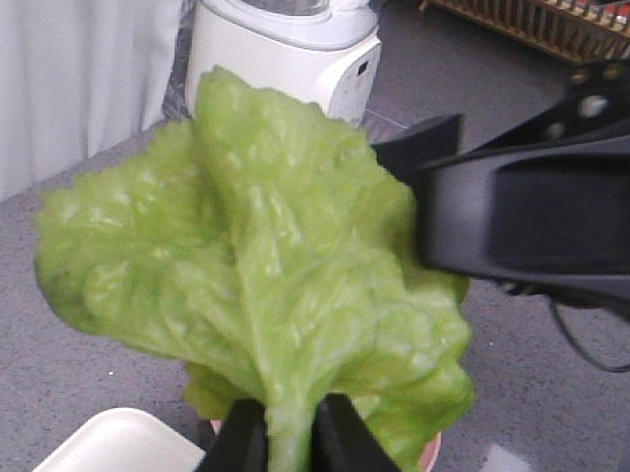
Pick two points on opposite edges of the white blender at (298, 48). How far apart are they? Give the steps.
True span ≈ 23.1 cm
Edge pixels: (192, 40), (379, 55)
Span in pixels = √((379 − 192)² + (55 − 40)²) = 188 px
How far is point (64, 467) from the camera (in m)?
0.483
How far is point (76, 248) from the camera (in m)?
0.129
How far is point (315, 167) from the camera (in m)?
0.134
